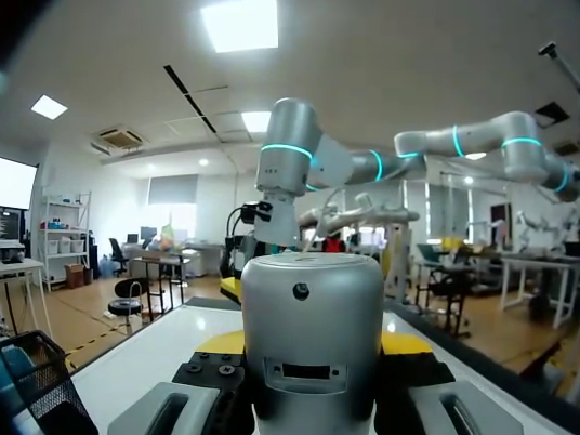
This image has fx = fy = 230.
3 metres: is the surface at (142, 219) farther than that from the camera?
Yes.
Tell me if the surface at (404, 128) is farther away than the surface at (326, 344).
Yes.
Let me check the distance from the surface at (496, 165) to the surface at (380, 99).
My estimate is 3.18 metres.
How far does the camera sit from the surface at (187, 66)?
It's about 1.82 metres away.
